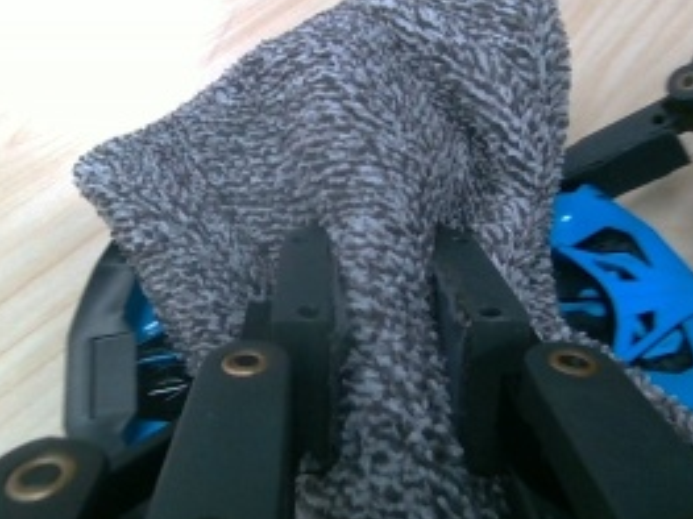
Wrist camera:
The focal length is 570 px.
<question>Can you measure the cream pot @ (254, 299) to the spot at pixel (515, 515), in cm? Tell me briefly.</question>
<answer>No cream pot in view, so I can't say.</answer>
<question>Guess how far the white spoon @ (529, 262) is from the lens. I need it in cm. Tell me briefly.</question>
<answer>No white spoon in view, so I can't say.</answer>
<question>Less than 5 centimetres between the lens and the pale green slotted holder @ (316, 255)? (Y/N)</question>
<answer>This photo doesn't show any pale green slotted holder.</answer>
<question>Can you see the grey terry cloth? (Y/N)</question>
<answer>Y.</answer>
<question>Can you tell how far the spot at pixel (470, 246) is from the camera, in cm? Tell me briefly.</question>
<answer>The spot at pixel (470, 246) appears at a camera distance of 9.1 centimetres.</answer>
